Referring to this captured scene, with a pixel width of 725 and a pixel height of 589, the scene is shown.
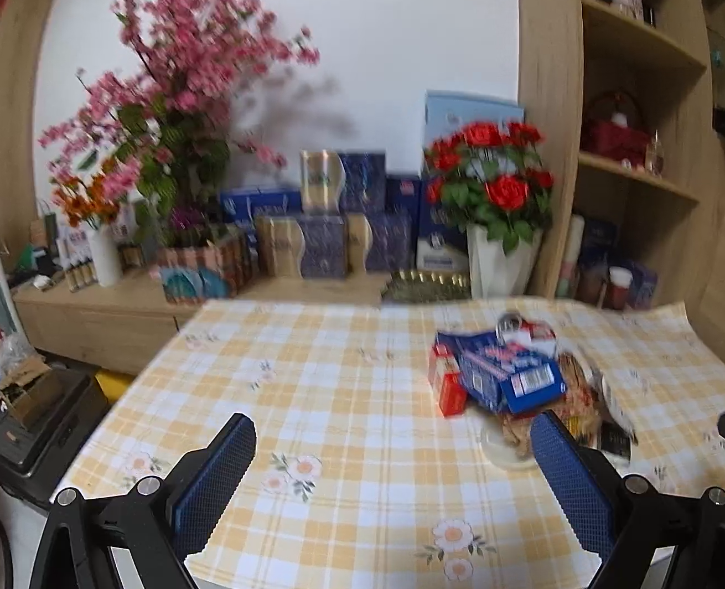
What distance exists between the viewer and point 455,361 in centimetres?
42.8

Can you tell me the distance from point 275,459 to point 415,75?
0.99m

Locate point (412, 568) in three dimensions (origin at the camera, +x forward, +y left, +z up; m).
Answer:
(0.227, -0.039, -0.241)

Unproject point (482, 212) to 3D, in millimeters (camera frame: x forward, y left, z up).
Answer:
(615, -228, 160)

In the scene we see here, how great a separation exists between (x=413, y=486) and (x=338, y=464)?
0.09 m

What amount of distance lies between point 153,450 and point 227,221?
77.5cm

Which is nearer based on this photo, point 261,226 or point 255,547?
point 255,547

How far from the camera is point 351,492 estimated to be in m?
0.31

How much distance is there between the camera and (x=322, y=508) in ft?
0.95

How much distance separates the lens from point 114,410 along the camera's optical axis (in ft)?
1.27

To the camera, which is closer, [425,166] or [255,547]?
[255,547]

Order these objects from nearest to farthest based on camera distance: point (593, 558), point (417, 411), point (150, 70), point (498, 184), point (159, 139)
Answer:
point (593, 558) < point (417, 411) < point (498, 184) < point (150, 70) < point (159, 139)

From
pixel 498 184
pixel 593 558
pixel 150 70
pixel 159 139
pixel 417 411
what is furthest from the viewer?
pixel 159 139

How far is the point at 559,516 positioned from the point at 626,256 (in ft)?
3.05

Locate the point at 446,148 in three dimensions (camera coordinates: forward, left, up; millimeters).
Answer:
(654, -171, 308)

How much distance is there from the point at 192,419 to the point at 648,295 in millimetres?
1106

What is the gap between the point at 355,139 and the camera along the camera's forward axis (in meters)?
0.94

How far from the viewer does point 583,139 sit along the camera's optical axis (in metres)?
0.74

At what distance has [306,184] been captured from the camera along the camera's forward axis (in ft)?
2.73

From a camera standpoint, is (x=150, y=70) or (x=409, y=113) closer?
(x=150, y=70)

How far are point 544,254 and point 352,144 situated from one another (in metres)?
0.62

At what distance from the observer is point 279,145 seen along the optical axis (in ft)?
3.17

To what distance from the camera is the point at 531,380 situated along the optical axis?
0.30 meters
